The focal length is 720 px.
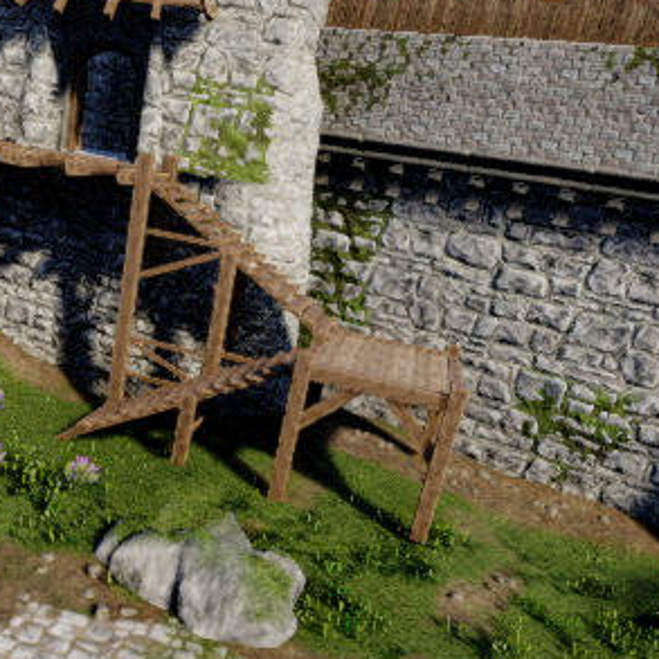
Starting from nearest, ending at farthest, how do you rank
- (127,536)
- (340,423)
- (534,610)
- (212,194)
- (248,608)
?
(248,608) < (127,536) < (534,610) < (212,194) < (340,423)

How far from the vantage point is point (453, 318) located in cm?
1954

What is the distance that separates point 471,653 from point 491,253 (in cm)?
1008

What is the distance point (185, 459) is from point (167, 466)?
43 cm

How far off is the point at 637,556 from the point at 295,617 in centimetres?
943

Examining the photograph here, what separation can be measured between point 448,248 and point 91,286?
31.0ft

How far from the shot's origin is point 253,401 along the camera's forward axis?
16.9 meters

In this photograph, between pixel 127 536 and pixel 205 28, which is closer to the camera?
pixel 127 536

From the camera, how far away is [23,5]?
58.3 ft

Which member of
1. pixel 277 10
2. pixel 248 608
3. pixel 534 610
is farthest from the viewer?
pixel 277 10

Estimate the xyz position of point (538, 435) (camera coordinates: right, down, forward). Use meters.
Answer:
(4.95, 2.71, 19.12)

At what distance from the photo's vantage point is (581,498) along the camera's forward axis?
18.8 metres

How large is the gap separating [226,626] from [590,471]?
11161 millimetres

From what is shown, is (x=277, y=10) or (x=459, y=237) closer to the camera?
(x=277, y=10)

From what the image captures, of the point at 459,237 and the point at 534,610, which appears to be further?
the point at 459,237

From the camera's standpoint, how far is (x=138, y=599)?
11.1m

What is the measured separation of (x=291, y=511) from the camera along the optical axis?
15.0 metres

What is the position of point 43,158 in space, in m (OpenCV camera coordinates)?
(-7.06, -4.20, 17.00)

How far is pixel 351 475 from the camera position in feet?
54.4

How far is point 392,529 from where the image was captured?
15.3 m

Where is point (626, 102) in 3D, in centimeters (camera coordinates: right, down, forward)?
(600, -471, 1723)

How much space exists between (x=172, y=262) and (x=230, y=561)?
30.4 ft

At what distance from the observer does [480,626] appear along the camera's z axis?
42.3 feet
